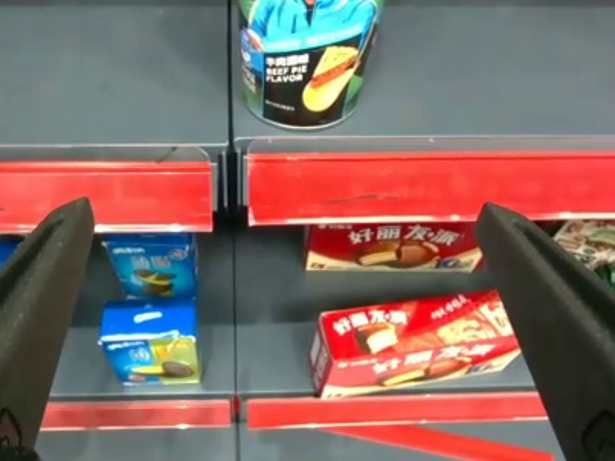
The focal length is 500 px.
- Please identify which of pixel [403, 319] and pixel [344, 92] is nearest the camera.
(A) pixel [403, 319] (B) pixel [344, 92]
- B
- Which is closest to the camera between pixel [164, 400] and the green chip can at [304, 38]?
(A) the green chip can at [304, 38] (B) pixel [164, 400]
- A
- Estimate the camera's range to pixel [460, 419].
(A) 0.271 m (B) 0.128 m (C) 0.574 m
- C
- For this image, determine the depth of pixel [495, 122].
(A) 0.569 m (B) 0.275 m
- B
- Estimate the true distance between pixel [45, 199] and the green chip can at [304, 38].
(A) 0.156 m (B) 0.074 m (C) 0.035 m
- A
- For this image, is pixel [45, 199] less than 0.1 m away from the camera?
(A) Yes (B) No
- B
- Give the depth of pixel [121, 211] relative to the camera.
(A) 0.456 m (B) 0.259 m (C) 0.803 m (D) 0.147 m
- B
